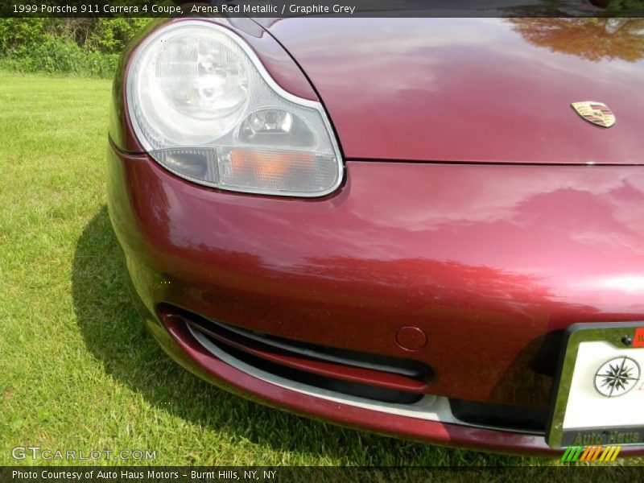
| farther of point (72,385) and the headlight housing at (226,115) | Point (72,385). |
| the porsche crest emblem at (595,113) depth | 1.3 meters. |
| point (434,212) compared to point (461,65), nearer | Point (434,212). |
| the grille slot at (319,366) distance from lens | 1.3 meters. |
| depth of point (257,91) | 1.3 meters. |
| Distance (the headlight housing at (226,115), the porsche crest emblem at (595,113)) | 0.6 meters. |
